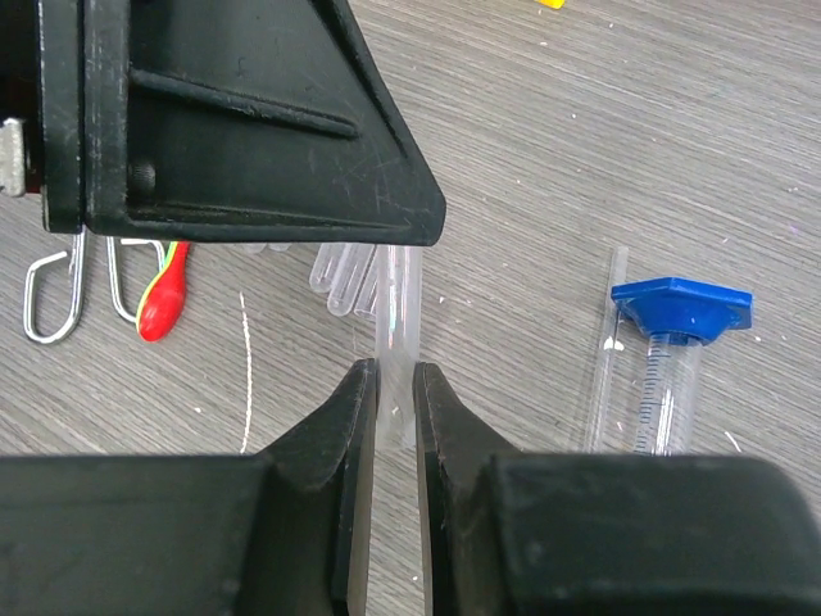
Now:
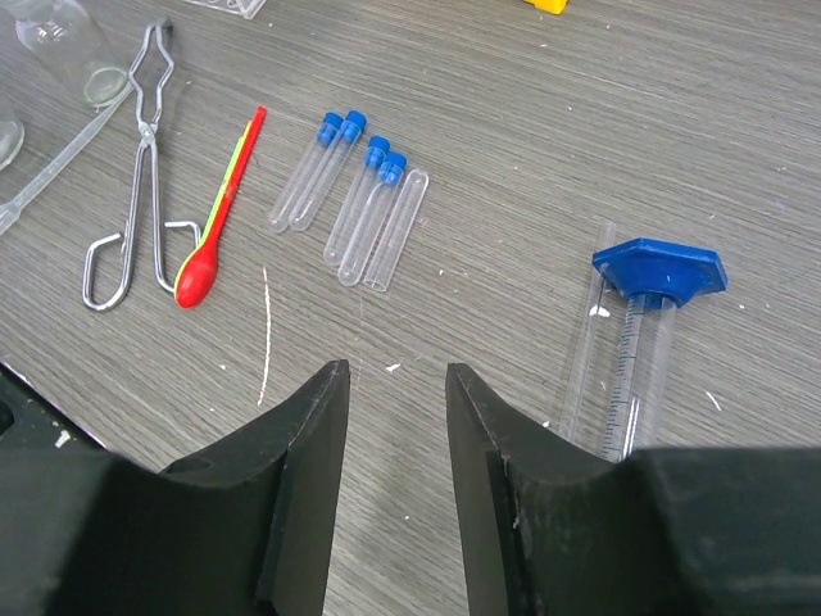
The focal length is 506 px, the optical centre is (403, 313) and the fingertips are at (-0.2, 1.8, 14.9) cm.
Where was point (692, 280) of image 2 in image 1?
[720, 321]
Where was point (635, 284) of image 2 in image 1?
[660, 323]
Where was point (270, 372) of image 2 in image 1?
[253, 416]
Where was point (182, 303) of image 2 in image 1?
[147, 336]
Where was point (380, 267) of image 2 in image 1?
[374, 294]
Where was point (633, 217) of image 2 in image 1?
[644, 240]
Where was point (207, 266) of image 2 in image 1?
[174, 292]
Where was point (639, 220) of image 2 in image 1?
[651, 243]
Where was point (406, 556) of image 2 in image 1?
out of view
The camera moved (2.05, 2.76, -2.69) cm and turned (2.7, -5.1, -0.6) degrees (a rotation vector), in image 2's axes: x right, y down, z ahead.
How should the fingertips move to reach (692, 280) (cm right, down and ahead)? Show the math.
Match in image 1: (720, 321)
Lens distortion: small
Corrected for the turn = (720, 321) rotated by (-2.7, 5.1, 0.6) degrees = (787, 350)
Parallax in x = 787 - 692 = 95 px
Pixels from centre = 787 - 403 = 384 px
Depth = (focal length * move right - pixels from centre * move ahead) / parallax = (506 * 2.05 - 384 * (-2.69)) / 95 = (1037.3 - (-1032.96)) / 95 = 2070.26 / 95 = 21.8 cm
Right of the camera: about 12.6 cm
Down from the camera: about -1.5 cm
From the fingertips = (right, down, depth) - fingertips = (12.6, -1.5, 21.8) - (-0.2, 1.8, 14.9) = (12.8, -3.3, 6.9) cm
Between the fingers? no
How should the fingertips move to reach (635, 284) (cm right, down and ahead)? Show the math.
Match in image 1: (660, 323)
Lens distortion: small
Corrected for the turn = (660, 323) rotated by (-2.7, 5.1, 0.6) degrees = (720, 351)
Parallax in x = 720 - 635 = 85 px
Pixels from centre = 720 - 403 = 317 px
Depth = (focal length * move right - pixels from centre * move ahead) / parallax = (506 * 2.05 - 317 * (-2.69)) / 85 = (1037.3 - (-852.73)) / 85 = 1890.03 / 85 = 22.2 cm
Right of the camera = (x - centre x) * depth / focal length = (635 - 403) * 22.2 / 506 = 10.2 cm
Down from the camera = (y - centre y) * depth / focal length = (284 - 313) * 22.2 / 506 = -1.3 cm
From the fingertips = (right, down, depth) - fingertips = (10.2, -1.3, 22.2) - (-0.2, 1.8, 14.9) = (10.4, -3.1, 7.3) cm
Between the fingers? no
